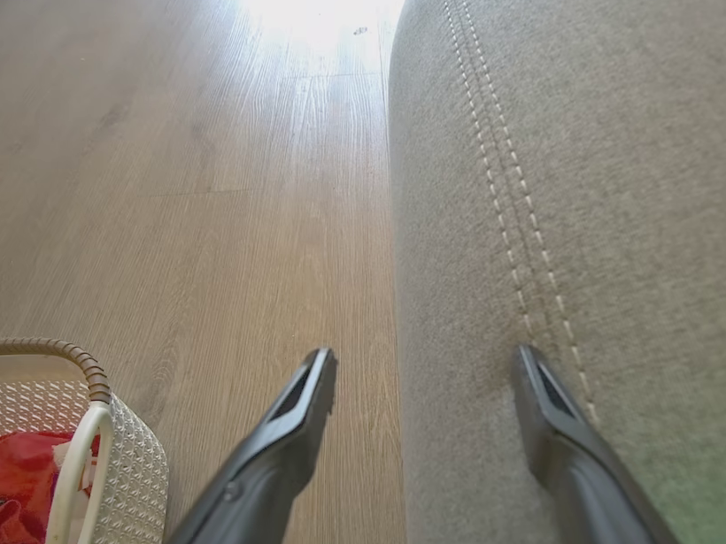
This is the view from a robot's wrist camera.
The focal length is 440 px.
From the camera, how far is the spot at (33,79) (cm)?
90.9 cm

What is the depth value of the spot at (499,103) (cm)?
18.8 cm

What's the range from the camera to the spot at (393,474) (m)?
0.389 m

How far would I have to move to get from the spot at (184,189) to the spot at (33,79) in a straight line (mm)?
521 mm

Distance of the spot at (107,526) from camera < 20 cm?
No

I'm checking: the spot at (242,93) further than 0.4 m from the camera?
Yes

